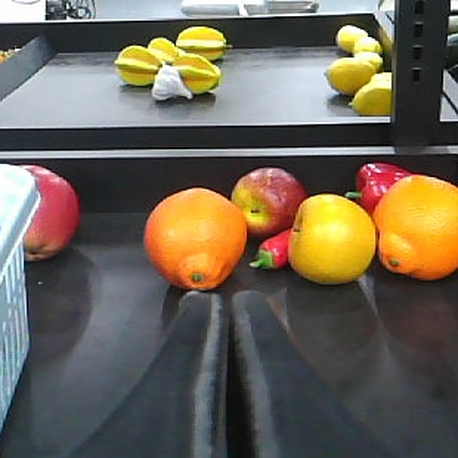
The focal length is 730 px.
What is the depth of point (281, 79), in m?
1.36
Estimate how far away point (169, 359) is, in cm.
9.3
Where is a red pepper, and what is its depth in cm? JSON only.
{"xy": [272, 254], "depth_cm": 70.3}
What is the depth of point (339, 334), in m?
0.61
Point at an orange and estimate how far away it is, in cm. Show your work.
Pixel: (195, 237)
Edges: (163, 277), (227, 198)
Size in pixels = sqrt((227 - 163)^2 + (277 - 198)^2) = 102 px
Physical size: about 9.4 cm
Depth = focal length * physical size / size in pixels = 730 * 9.4 / 102 = 67.3 cm
